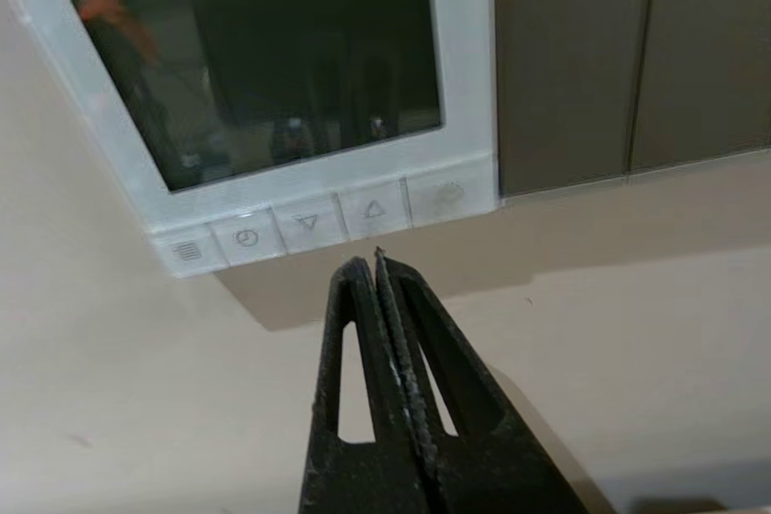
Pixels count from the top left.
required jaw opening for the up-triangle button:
15 mm
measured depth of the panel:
106 mm
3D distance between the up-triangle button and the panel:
34 mm
